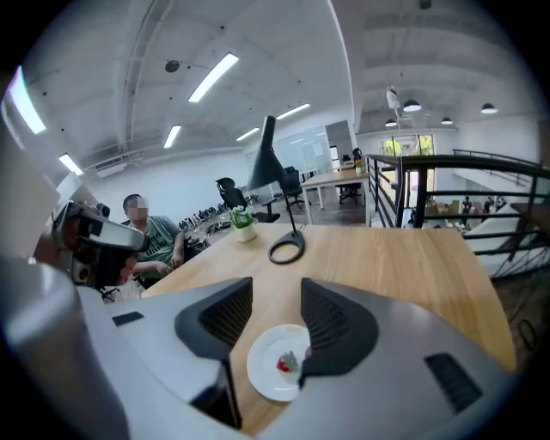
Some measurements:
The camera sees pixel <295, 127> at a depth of 451 centimeters.
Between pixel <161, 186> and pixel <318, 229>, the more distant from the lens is pixel <161, 186>.
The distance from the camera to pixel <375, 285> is 25 centimeters.
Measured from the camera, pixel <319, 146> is 447 centimeters away.
